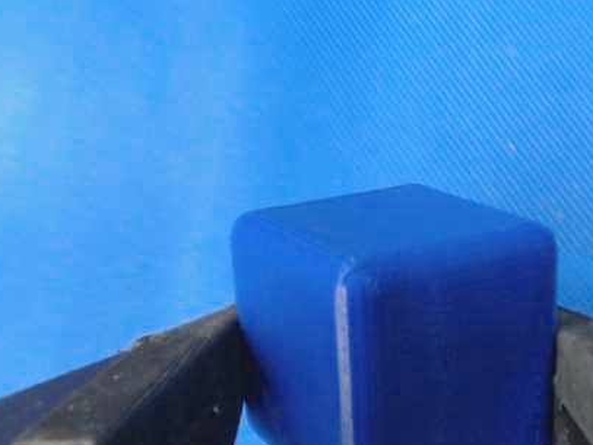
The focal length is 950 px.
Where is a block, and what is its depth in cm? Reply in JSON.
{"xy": [395, 342], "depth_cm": 11.6}
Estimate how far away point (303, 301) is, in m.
0.120
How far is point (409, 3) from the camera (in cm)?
22.7
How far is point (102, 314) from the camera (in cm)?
21.4
